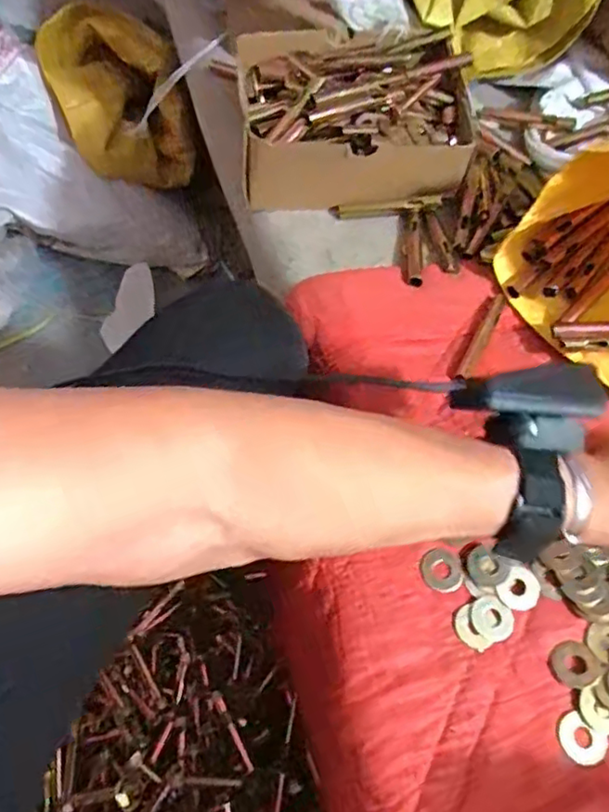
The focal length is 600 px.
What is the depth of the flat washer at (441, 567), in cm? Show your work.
Opposite edges: (441, 547), (441, 593)
Real span ≈ 2.7 cm
Span in pixels = 593 - 547 = 46 px
Distance from the camera = focal length × real span / span in pixels = 600 × 2.7 / 46 = 35.2 cm
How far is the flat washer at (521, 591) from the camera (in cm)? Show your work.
Opposite edges: (534, 574), (507, 607)
Real span ≈ 2.5 cm
Span in pixels = √((534 - 507)² + (607 - 574)²) = 43 px
Distance from the camera = focal length × real span / span in pixels = 600 × 2.5 / 43 = 34.9 cm
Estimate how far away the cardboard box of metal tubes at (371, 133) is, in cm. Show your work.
Opposite edges: (245, 121), (473, 121)
Real span ≈ 19.5 cm
Span in pixels = 473 - 245 = 228 px
Distance from the camera = focal length × real span / span in pixels = 600 × 19.5 / 228 = 51.3 cm
